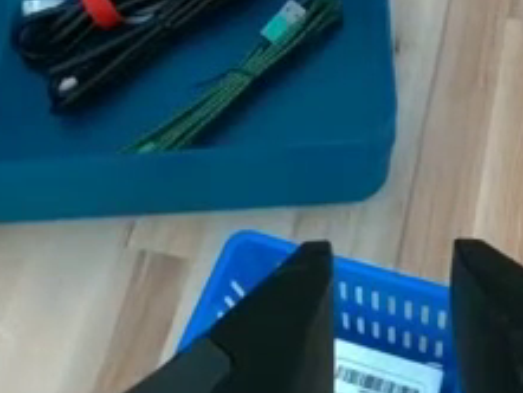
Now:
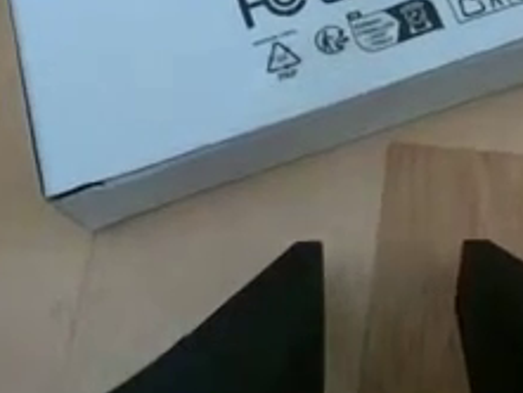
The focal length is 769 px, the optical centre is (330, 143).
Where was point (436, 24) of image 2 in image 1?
out of view
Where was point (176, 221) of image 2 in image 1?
out of view
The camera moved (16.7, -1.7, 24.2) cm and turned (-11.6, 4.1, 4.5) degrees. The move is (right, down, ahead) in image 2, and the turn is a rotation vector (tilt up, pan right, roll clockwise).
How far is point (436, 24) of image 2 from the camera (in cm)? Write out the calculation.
Same point in image 1: out of view, so can't triangulate
Depth ≈ 11.4 cm
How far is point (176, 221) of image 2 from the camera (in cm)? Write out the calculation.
Same point in image 1: out of view, so can't triangulate
Depth ≈ 12.3 cm
